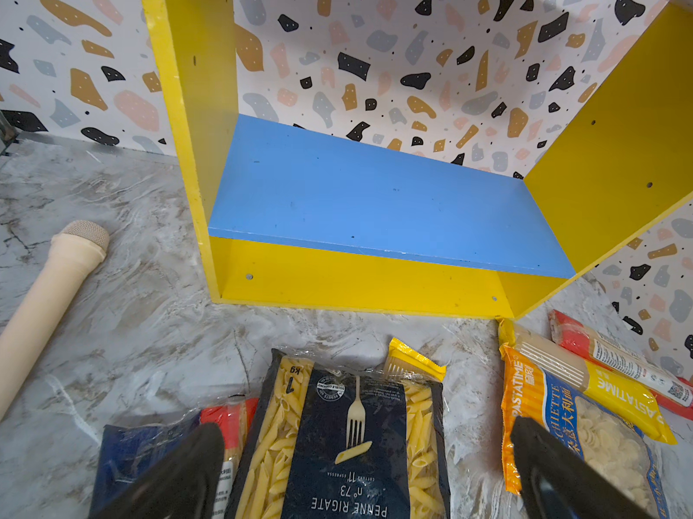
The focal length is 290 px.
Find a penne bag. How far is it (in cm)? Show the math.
Pixel: (344, 451)
Opposite edges: (248, 434), (442, 434)
Size in the image = 442 - 248 = 194 px
Actual size ≈ 20.2 cm
Distance from the camera = focal length · actual size / size in the image = 290 · 20.2 / 194 = 30.2 cm
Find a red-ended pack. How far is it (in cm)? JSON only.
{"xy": [675, 395], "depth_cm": 50.9}
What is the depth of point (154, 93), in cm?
45.4
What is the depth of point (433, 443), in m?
0.31
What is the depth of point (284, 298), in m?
0.42
